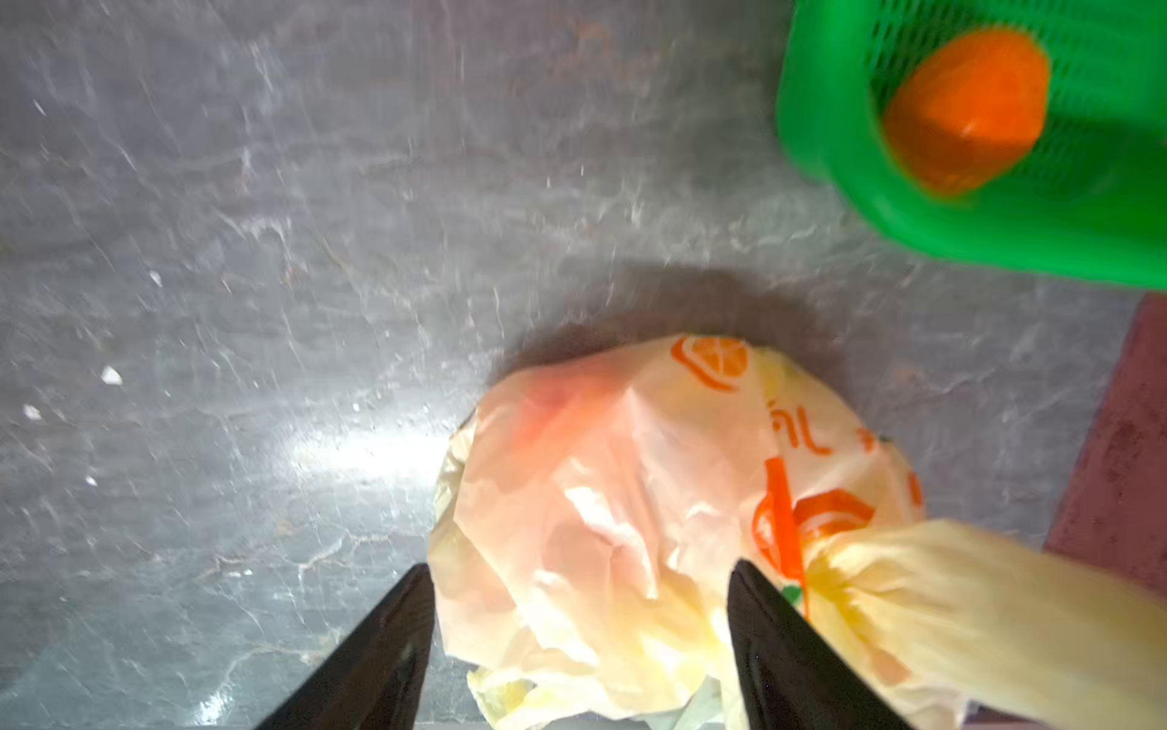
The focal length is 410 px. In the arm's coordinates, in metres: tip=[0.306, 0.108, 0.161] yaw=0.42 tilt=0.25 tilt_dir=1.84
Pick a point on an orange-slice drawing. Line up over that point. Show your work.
Orange-slice drawing: at (715, 358)
Going straight down, the gripper lands at: (566, 454)
Offset right in the image ~ 0.069 m
Offset up in the image ~ 0.027 m
Image right, in the arm's axes = (cos(yaw), sin(yaw)) = (cos(0.42), sin(0.42)) = (0.913, 0.408)
Image up, in the arm's axes = (-sin(yaw), cos(yaw)) = (-0.408, 0.913)
Move = offset right * image right + offset up * image up = 0.069 * (0.913, 0.408) + 0.027 * (-0.408, 0.913) = (0.052, 0.053) m
Goal = tip + move = (0.306, 0.108) + (0.052, 0.053) = (0.358, 0.161) m
Length of the move = sqrt(0.052**2 + 0.053**2) = 0.074 m
Lined up before the move (within 0.02 m)? 0.074 >= 0.02, so no
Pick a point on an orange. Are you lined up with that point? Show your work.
Orange: at (966, 112)
Going straight down, the gripper lands at: (566, 454)
Offset right in the image ~ 0.169 m
Offset up in the image ~ 0.124 m
Image right, in the arm's axes = (cos(yaw), sin(yaw)) = (cos(0.42), sin(0.42)) = (0.913, 0.408)
Image up, in the arm's axes = (-sin(yaw), cos(yaw)) = (-0.408, 0.913)
Move = offset right * image right + offset up * image up = 0.169 * (0.913, 0.408) + 0.124 * (-0.408, 0.913) = (0.104, 0.182) m
Goal = tip + move = (0.306, 0.108) + (0.104, 0.182) = (0.410, 0.290) m
Length of the move = sqrt(0.104**2 + 0.182**2) = 0.210 m
Lined up (within 0.02 m)? 0.210 >= 0.02, so no
